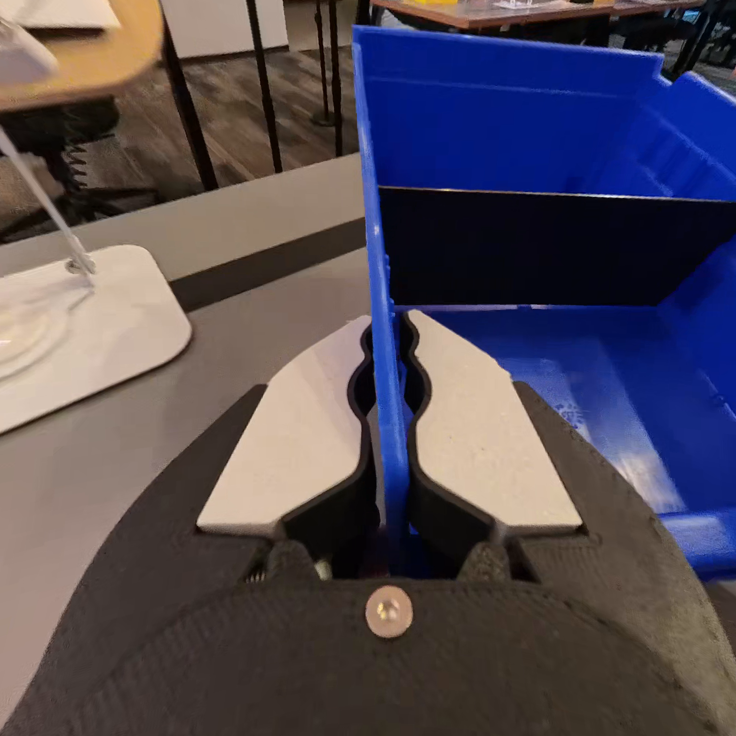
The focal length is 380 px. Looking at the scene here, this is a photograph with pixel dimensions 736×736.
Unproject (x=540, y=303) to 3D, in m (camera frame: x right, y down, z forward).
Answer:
(0.107, -0.042, 0.224)

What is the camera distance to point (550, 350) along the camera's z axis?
0.692 ft

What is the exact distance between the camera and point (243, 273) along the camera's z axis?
1.113 feet

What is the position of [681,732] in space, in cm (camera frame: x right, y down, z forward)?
(3.3, 3.8, 4.0)

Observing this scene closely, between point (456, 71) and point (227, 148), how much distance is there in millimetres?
2631

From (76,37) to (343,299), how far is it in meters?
0.207

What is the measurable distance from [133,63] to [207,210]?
0.213 m

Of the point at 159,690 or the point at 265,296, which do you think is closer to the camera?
the point at 159,690

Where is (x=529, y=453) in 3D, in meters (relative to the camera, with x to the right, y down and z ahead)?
(0.032, 0.016, 0.075)

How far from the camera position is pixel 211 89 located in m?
3.100

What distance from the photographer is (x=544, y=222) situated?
0.176 m

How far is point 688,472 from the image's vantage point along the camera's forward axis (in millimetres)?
175

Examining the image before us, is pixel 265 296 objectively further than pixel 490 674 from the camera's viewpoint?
Yes

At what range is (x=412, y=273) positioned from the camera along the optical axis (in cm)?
20.2

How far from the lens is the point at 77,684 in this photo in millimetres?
51

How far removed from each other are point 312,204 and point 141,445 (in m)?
0.298

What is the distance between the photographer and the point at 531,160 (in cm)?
27.6

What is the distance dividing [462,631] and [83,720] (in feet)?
0.140

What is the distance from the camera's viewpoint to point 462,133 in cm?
26.2

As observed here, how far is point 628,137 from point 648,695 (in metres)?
0.331
